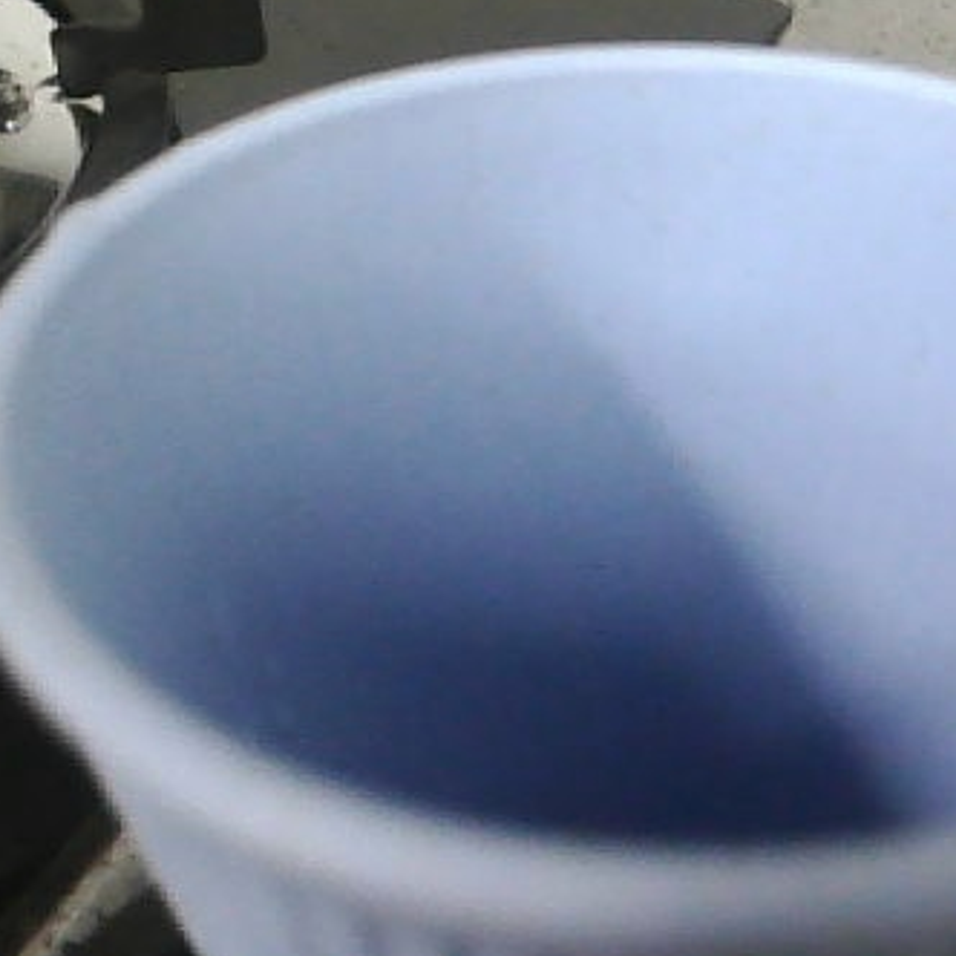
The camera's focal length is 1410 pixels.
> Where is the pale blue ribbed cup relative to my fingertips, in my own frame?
0 cm to the left / 2 cm up / 4 cm forward.
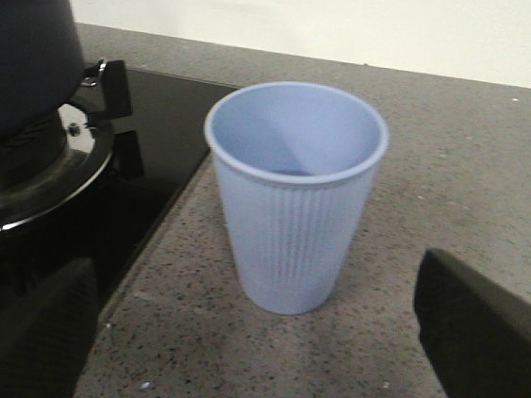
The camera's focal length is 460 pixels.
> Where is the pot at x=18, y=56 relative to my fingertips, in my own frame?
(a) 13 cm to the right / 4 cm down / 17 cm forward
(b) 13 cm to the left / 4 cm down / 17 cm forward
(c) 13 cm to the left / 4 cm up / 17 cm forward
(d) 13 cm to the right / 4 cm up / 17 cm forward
c
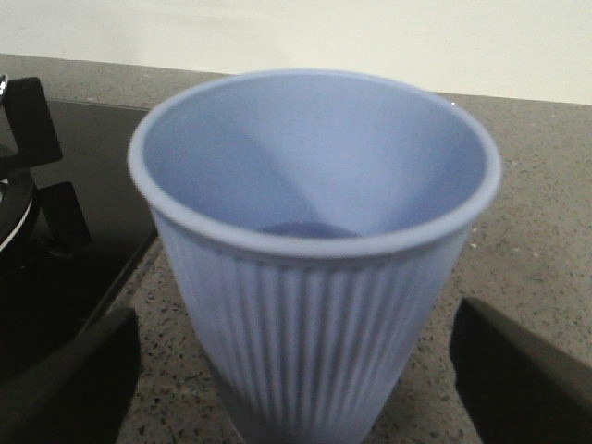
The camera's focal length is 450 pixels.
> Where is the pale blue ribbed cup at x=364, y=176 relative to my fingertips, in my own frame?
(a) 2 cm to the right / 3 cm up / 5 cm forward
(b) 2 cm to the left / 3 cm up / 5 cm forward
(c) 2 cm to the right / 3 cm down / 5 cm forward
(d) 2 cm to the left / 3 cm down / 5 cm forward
a
